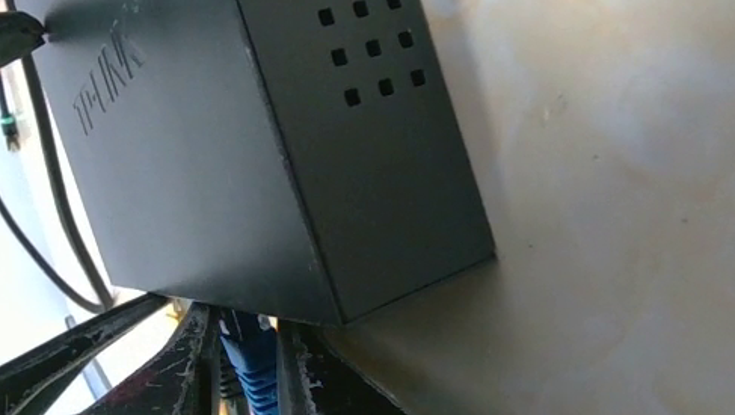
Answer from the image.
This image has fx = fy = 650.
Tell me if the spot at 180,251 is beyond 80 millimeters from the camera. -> Yep
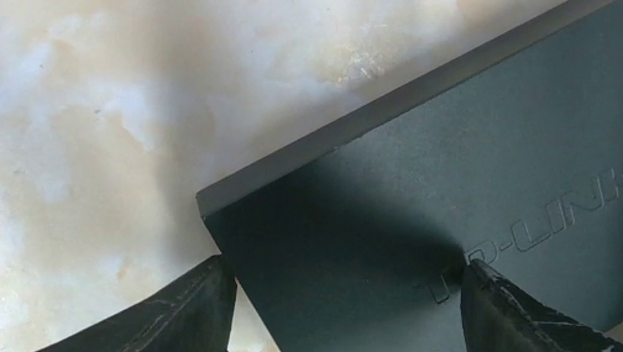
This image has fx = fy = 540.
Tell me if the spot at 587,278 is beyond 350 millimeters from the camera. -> Nope
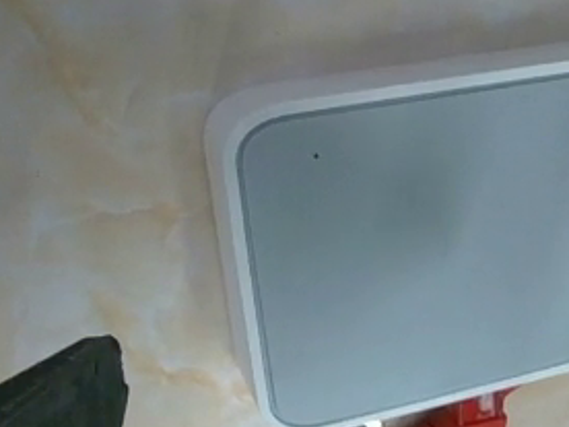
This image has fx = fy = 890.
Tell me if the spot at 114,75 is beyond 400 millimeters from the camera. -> Nope
